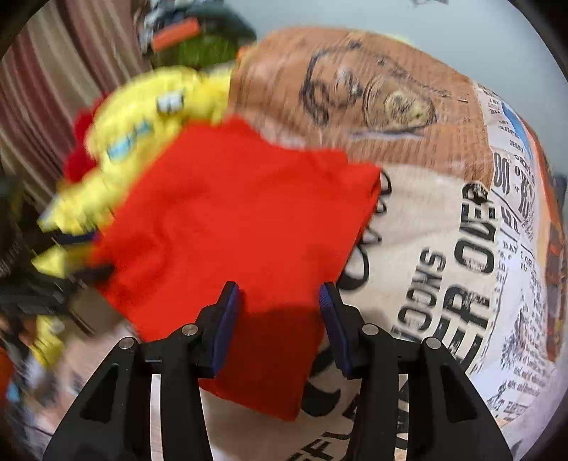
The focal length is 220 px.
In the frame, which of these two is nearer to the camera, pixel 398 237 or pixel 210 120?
pixel 398 237

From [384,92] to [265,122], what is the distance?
0.578 ft

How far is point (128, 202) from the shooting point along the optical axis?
0.165m

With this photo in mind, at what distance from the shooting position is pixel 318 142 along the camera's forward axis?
268 mm

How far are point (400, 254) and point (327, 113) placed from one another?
0.713 feet

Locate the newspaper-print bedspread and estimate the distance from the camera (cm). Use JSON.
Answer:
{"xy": [460, 248], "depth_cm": 11.2}

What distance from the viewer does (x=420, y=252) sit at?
0.407 feet

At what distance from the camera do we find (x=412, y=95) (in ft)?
0.713

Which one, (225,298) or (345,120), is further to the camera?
(345,120)

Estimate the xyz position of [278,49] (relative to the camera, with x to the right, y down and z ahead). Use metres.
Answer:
(0.001, -0.261, 0.225)

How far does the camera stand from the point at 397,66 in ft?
0.712

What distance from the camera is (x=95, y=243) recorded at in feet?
0.622

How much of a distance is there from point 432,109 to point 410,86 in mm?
45

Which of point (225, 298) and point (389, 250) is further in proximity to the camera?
point (389, 250)

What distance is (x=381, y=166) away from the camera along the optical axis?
223 millimetres

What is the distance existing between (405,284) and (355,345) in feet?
0.214

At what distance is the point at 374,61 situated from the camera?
21.5cm

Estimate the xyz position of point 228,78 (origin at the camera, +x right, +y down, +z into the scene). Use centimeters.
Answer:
(-7.7, -24.2, 26.8)

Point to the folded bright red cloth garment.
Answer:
(241, 233)
